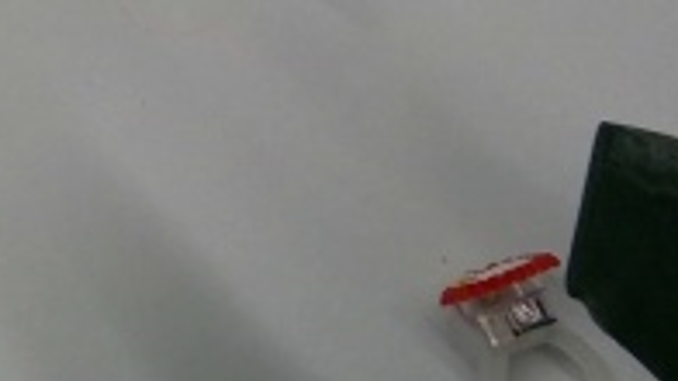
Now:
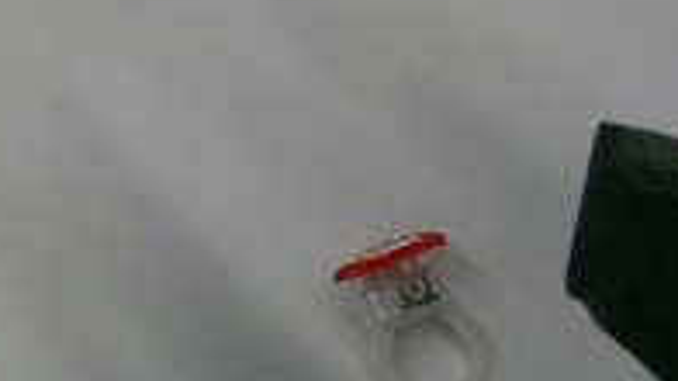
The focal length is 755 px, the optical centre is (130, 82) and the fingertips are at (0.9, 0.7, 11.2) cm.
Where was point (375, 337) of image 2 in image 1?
[485, 364]
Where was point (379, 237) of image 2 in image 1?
[482, 259]
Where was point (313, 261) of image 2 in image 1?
[412, 284]
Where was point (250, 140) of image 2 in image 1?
[337, 161]
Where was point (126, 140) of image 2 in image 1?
[203, 161]
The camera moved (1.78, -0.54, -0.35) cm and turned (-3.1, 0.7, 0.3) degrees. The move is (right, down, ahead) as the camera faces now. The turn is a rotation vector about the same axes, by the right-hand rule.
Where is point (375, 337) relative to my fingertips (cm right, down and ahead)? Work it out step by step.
Same point in image 1: (485, 364)
Lens distortion: small
Corrected for the turn = (485, 364) rotated by (3.1, -0.7, -0.3) degrees = (469, 315)
Shift in x = 469 - 375 = 94 px
Pixels from centre = 469 - 130 = 339 px
Depth = (focal length * move right - pixels from centre * move ahead) / shift = (755 * 1.78 - 339 * (-0.35)) / 94 = (1343.9 - (-118.65)) / 94 = 1462.55 / 94 = 15.6 cm
Right of the camera = (x - centre x) * depth / focal length = (375 - 130) * 15.6 / 755 = 5.1 cm
Down from the camera = (y - centre y) * depth / focal length = (337 - 82) * 15.6 / 755 = 5.3 cm
From the fingertips = (right, down, depth) - fingertips = (5.1, 5.3, 15.6) - (0.9, 0.7, 11.2) = (4.2, 4.6, 4.4) cm
Would closing now pinch that exact spot? no
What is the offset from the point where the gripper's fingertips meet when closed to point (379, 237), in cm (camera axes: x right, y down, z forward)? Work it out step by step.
Same point in image 1: (482, 259)
Lens distortion: small
Corrected for the turn = (482, 259) rotated by (3.1, -0.7, -0.3) degrees = (468, 214)
Shift in x = 468 - 379 = 89 px
Pixels from centre = 468 - 130 = 338 px
Depth = (focal length * move right - pixels from centre * move ahead) / shift = (755 * 1.78 - 338 * (-0.35)) / 89 = (1343.9 - (-118.3)) / 89 = 1462.2 / 89 = 16.4 cm
Right of the camera = (x - centre x) * depth / focal length = (379 - 130) * 16.4 / 755 = 5.4 cm
Down from the camera = (y - centre y) * depth / focal length = (237 - 82) * 16.4 / 755 = 3.4 cm
From the fingertips = (right, down, depth) - fingertips = (5.4, 3.4, 16.4) - (0.9, 0.7, 11.2) = (4.5, 2.7, 5.2) cm
Would closing now pinch that exact spot? no
